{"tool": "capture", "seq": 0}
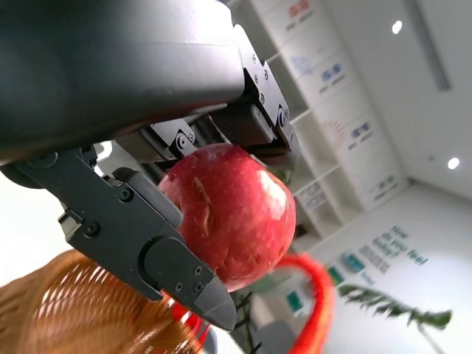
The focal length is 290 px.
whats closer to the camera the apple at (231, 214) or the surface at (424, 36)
Weighing the apple at (231, 214) against the surface at (424, 36) for camera distance, the nearer is the apple at (231, 214).
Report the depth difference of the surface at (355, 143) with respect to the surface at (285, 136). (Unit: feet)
Seen from the camera, the surface at (355, 143) lies further off than the surface at (285, 136) by about 10.9 feet.
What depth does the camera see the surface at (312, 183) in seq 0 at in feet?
From where the picture was taken, the surface at (312, 183) in seq 0 is about 11.8 feet away.
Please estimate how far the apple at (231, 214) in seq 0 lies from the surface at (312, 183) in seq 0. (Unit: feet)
A straight line from the apple at (231, 214) in seq 0 to the surface at (312, 183) in seq 0 would be 11.8 feet long.
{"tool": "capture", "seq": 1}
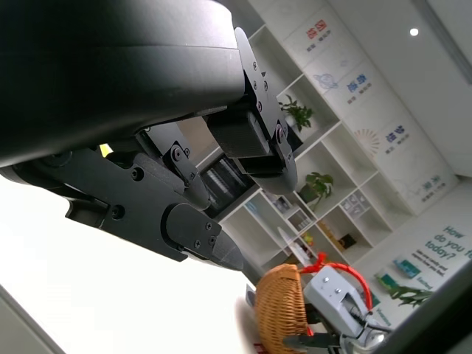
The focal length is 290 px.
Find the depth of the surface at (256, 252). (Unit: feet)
Relative to the camera, the surface at (256, 252) sits at a depth of 12.5 feet.
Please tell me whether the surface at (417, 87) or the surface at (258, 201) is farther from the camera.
Of the surface at (417, 87) and the surface at (258, 201), the one with the larger depth is the surface at (258, 201).
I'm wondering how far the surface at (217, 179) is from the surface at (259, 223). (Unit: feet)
The segment joining the surface at (259, 223) and the surface at (217, 179) has a length of 2.5 feet.
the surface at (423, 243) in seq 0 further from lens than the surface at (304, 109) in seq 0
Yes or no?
no
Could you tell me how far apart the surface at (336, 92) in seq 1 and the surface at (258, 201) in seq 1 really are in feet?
distance from the surface at (336, 92) in seq 1 to the surface at (258, 201) in seq 1 is roughly 5.2 feet
